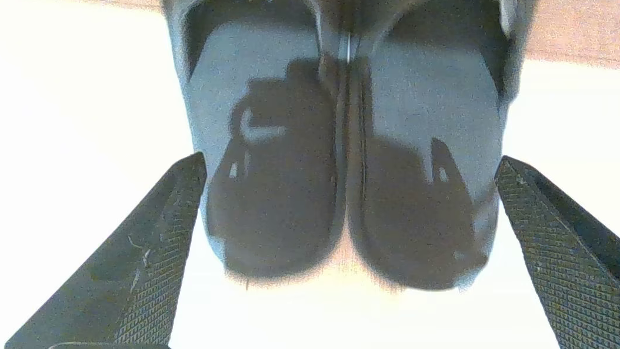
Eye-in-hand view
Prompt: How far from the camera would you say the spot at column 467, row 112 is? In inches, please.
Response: Around 8.0in.

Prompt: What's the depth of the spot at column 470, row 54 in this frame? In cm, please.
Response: Around 20.7cm.

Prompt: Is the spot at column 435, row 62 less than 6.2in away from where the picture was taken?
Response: No.

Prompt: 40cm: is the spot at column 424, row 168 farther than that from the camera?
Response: No.

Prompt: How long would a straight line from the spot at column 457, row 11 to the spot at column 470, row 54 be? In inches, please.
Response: Around 1.0in.

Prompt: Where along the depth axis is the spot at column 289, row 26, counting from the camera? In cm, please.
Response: Around 19.9cm.

